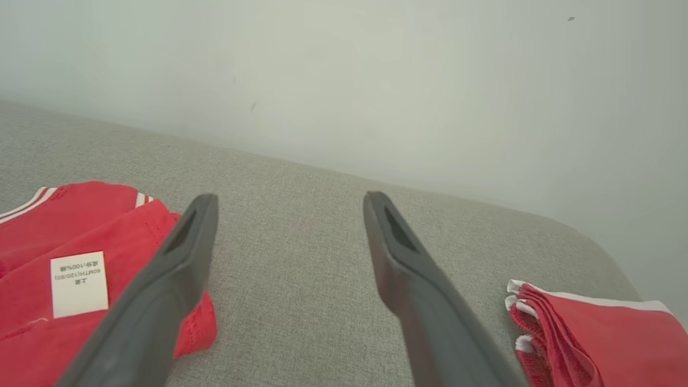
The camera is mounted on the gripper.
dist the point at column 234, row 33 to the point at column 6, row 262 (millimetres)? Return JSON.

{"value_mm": 420}

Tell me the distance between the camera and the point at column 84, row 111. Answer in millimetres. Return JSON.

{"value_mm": 587}

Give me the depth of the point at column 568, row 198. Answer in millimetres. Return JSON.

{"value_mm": 620}

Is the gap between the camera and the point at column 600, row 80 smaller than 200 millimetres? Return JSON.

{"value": false}

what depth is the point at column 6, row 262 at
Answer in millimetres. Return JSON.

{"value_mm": 193}

